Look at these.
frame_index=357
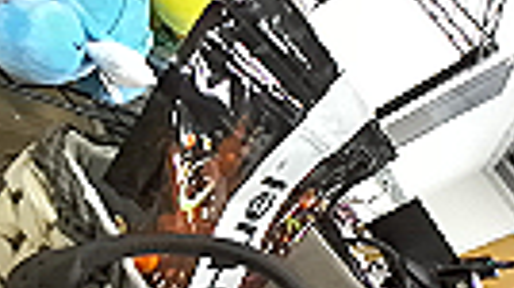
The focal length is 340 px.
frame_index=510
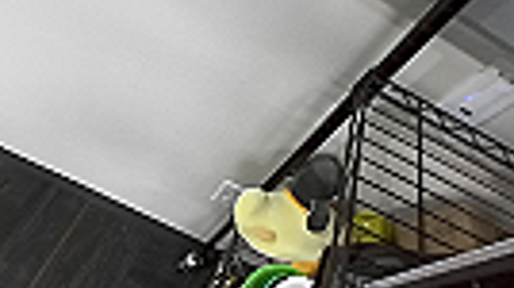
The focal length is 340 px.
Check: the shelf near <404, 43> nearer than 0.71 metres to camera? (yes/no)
yes
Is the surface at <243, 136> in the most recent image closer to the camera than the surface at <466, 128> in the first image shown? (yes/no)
yes
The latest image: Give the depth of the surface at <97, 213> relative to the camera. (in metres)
1.17 metres
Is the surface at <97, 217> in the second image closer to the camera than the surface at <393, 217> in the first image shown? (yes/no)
yes
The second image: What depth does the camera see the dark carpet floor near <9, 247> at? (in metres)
1.01 metres
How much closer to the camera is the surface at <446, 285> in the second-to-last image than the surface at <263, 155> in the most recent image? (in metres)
0.33 metres
